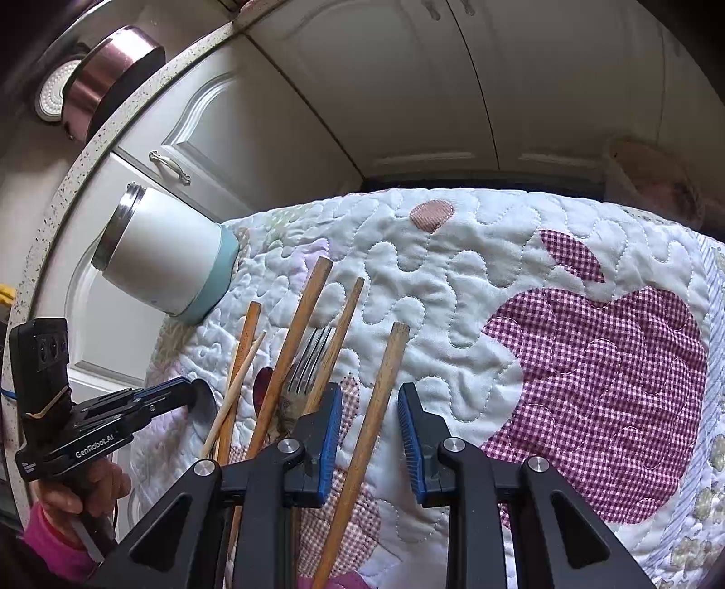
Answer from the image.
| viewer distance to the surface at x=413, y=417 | 99 mm |
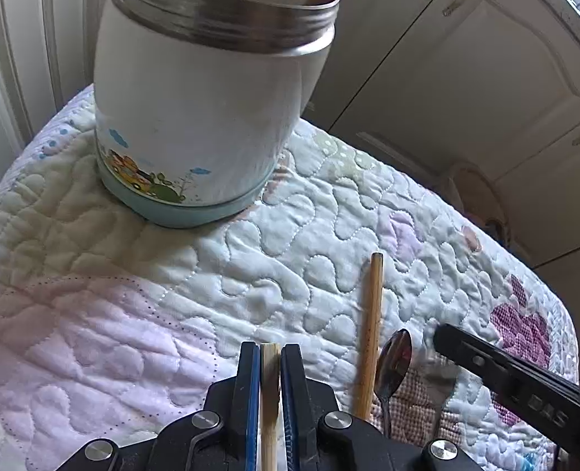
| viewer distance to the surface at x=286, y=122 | 141 mm |
